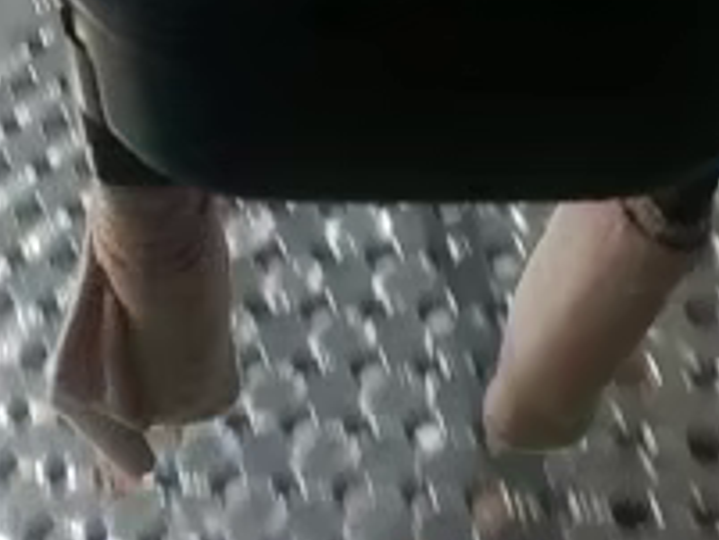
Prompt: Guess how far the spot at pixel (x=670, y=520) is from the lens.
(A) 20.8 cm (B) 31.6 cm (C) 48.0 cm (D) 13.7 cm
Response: (A) 20.8 cm

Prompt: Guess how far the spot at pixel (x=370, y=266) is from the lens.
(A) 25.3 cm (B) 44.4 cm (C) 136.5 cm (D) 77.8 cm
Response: (A) 25.3 cm

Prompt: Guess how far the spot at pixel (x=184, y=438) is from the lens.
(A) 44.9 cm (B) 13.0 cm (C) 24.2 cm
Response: (C) 24.2 cm

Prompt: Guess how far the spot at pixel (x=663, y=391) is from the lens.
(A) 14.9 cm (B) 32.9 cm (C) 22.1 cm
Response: (C) 22.1 cm

